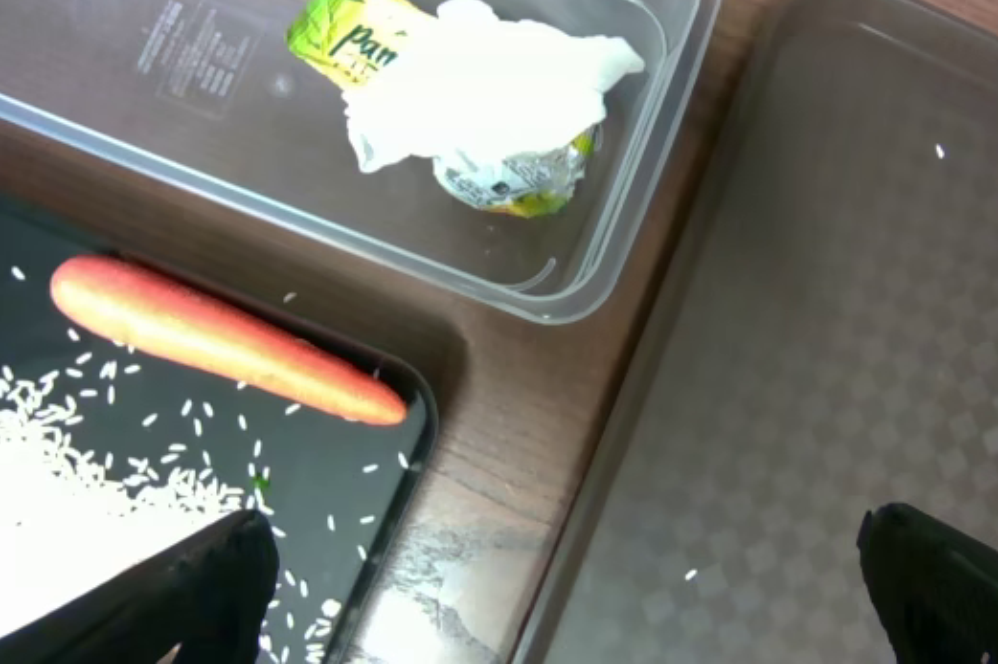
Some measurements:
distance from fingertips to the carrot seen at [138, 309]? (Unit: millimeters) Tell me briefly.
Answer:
Around 212 mm, I'd say.
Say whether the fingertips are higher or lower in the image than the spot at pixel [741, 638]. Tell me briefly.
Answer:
The fingertips are higher in the image.
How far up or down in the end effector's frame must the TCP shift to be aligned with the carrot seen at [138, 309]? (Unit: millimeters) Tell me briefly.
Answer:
Shift 25 mm down.
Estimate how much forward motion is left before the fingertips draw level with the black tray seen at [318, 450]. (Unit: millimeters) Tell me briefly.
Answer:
136 mm in the pointing direction.
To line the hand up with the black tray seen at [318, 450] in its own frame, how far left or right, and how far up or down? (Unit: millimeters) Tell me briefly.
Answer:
It's 104 mm to the left and 89 mm down.
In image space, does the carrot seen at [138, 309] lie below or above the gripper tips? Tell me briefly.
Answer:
In the image, the carrot seen at [138, 309] is above the gripper tips.
